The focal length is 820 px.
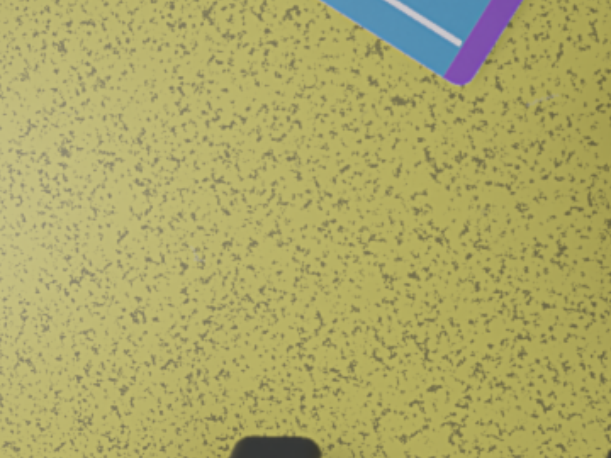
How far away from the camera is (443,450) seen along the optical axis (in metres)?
0.184

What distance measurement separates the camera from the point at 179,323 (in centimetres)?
19.5

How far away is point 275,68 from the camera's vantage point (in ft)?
0.570

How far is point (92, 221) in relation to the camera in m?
0.195

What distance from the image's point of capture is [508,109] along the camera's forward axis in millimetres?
162
